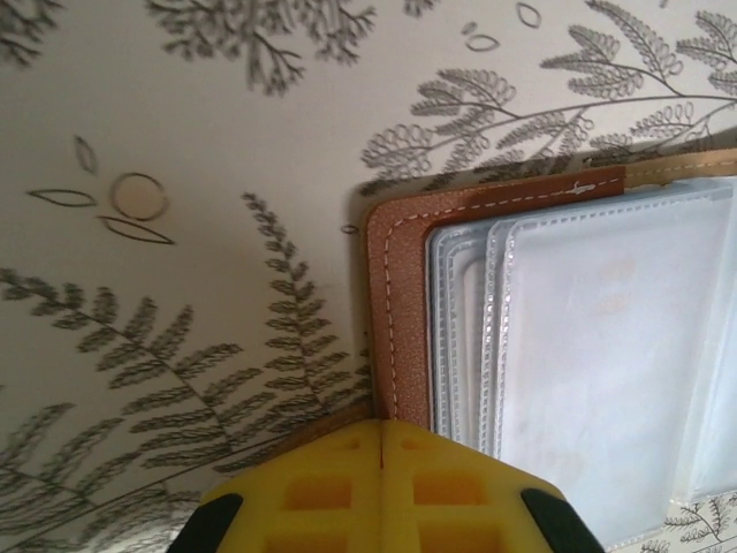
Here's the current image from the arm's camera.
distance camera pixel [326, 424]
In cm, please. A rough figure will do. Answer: 9
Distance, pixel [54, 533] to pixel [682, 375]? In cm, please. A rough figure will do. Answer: 15
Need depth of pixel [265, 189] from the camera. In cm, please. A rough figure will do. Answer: 7
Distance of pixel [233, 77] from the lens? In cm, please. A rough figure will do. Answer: 7
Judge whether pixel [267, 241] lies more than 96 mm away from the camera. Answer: No.
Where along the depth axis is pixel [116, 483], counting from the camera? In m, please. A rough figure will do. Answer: 0.08
